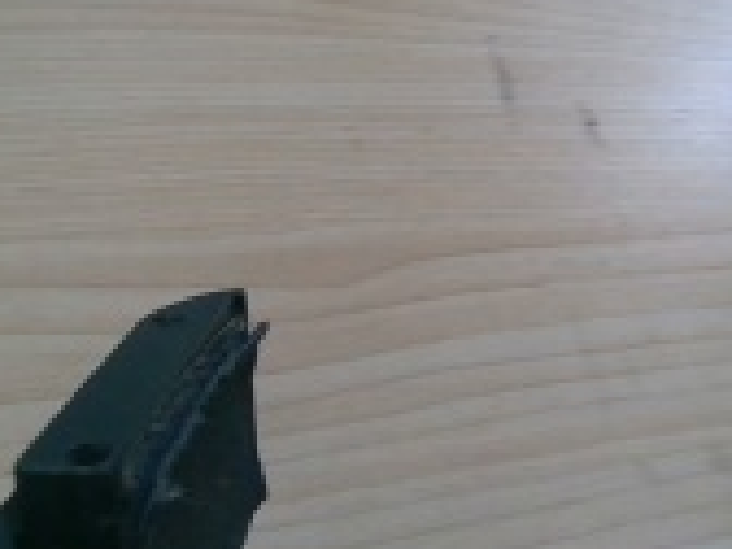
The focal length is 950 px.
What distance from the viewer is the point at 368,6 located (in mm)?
278

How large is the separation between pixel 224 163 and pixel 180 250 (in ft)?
0.096

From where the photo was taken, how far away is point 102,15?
266mm

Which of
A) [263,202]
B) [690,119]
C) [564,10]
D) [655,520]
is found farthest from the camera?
[564,10]

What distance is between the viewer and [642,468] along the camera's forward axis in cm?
18.4

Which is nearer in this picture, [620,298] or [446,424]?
[446,424]

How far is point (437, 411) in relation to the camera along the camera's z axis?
0.190 m

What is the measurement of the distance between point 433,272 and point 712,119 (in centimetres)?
10.0

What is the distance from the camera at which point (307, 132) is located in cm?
24.0

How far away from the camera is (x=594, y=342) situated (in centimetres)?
20.3

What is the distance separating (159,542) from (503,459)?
0.390ft

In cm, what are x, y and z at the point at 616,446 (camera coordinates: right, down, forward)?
(5.1, 3.5, 18.7)

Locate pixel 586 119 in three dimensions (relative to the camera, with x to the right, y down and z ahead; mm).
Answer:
(59, -41, 252)

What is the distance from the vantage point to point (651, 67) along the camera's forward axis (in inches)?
10.59

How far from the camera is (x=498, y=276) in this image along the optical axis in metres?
0.214

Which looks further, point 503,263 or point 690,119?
point 690,119

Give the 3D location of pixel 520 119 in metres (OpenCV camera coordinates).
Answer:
(0.041, -0.041, 0.250)

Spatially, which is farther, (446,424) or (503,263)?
(503,263)

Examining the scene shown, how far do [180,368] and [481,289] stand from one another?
5.25 inches

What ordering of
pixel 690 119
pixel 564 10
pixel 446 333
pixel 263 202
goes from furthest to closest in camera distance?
pixel 564 10 → pixel 690 119 → pixel 263 202 → pixel 446 333

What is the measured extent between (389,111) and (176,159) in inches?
2.21

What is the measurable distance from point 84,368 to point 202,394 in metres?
0.114

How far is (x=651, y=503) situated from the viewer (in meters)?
0.179
